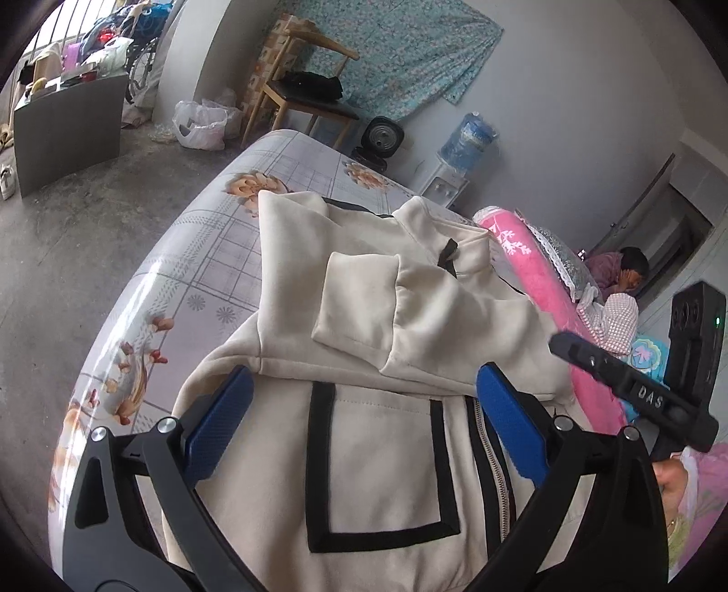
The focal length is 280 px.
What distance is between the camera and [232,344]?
0.536 feet

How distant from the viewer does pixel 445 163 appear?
1652mm

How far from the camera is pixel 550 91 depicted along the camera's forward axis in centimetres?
131.2

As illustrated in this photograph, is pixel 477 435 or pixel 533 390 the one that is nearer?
pixel 477 435

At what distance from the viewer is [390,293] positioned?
25.1cm

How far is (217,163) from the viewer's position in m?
1.083

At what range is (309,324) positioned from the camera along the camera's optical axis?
0.212 metres

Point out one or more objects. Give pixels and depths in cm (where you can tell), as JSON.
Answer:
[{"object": "floral grey sheet", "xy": [205, 255], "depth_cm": 21.4}, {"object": "person", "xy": [624, 273]}, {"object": "cream zip-up jacket", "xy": [364, 456], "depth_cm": 16.9}]

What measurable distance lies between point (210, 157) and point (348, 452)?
4.565 ft

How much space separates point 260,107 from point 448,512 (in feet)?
5.789

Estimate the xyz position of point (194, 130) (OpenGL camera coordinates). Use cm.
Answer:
(-80.7, 75.2, -97.4)

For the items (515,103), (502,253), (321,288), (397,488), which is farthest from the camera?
(515,103)

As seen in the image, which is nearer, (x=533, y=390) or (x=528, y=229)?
(x=533, y=390)

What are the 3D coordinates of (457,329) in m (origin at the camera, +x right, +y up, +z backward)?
(0.089, -0.038, -0.259)

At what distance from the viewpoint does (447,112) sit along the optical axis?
1575 mm

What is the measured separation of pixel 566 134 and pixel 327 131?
6.014 feet

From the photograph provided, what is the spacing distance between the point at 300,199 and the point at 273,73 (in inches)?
48.28

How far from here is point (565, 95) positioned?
1.300 m
